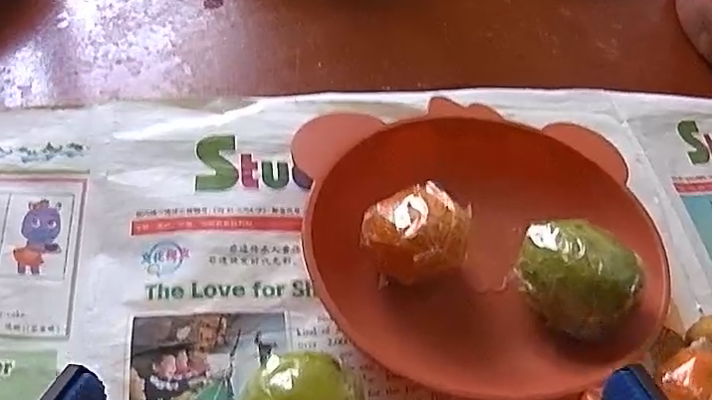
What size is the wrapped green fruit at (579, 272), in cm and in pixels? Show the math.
True span ≈ 4.6 cm
Edges: (561, 336), (594, 223)
Apparent span = √((594 − 561)² + (336 − 223)²) = 118 px
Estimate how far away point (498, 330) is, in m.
0.240
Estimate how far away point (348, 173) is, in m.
0.252
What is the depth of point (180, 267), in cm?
23.7
